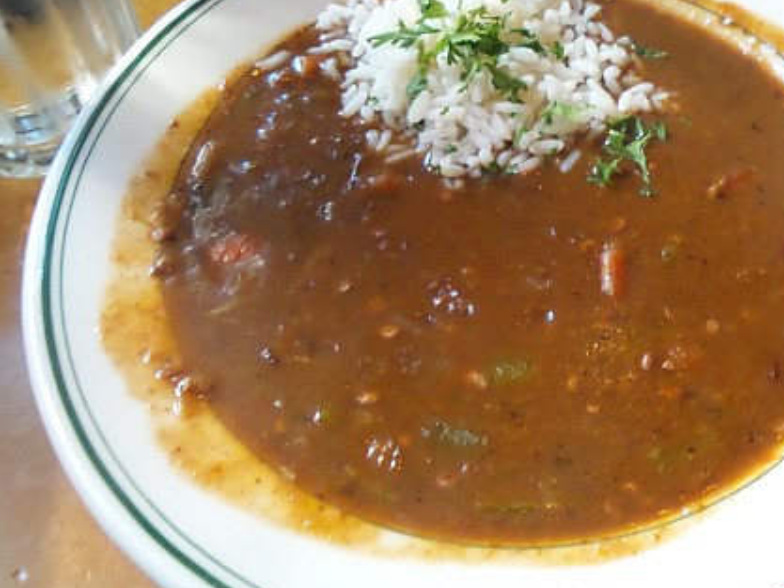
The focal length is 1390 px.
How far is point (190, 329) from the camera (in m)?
0.307
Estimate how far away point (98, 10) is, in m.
0.365
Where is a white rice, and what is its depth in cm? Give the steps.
Pixel: (474, 104)
Edges: (320, 51), (662, 96)
Span in the image = √((662 - 320)² + (96 - 51)²) = 345 px
Actual span ≈ 8.8 cm
Distance = focal length × actual span / span in the image = 1390 × 8.8 / 345 = 35.5 cm
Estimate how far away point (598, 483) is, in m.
0.284
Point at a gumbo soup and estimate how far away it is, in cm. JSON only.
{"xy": [521, 254], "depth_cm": 31.9}
